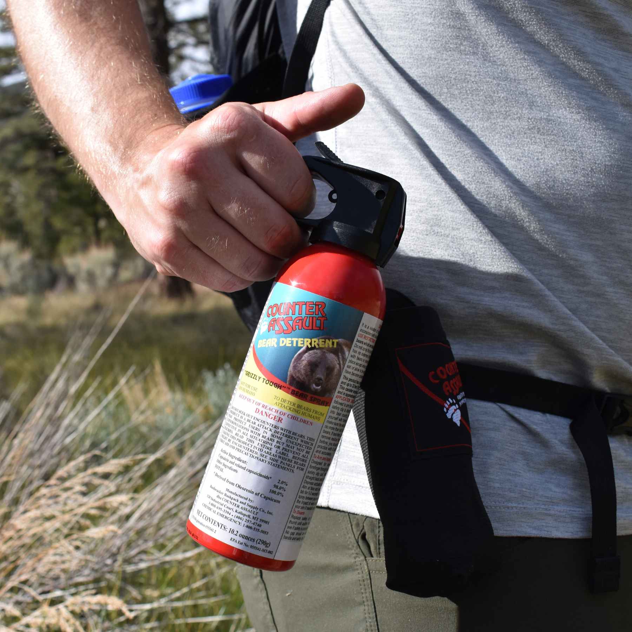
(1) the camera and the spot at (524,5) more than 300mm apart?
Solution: Yes
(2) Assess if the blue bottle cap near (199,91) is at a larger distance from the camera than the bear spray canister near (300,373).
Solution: Yes
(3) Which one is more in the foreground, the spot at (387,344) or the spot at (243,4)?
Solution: The spot at (387,344)
